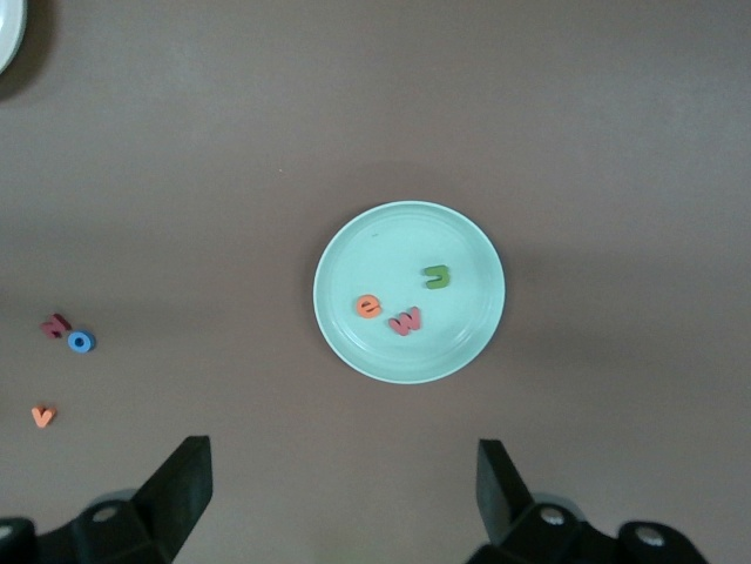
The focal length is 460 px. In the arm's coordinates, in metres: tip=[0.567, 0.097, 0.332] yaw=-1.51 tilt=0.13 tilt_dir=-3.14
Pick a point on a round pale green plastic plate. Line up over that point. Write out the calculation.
Round pale green plastic plate: at (379, 255)
Where the gripper would land: (367, 264)
Gap right in the picture ≈ 0.014 m
Gap up in the picture ≈ 0.010 m
Picture right, in the arm's axes = (cos(yaw), sin(yaw)) = (cos(-1.51), sin(-1.51)) = (0.061, -0.998)
Picture up, in the arm's axes = (-sin(yaw), cos(yaw)) = (0.998, 0.061)
Move = gap right × picture right + gap up × picture up = 0.014 × (0.061, -0.998) + 0.010 × (0.998, 0.061) = (0.011, -0.013) m
New position = tip + move = (0.567, 0.097) + (0.011, -0.013) = (0.578, 0.084) m
Distance to move = √(0.011² + (-0.013)²) = 0.017 m
Lined up before the move (within 0.02 m)? 0.017 < 0.02, so yes
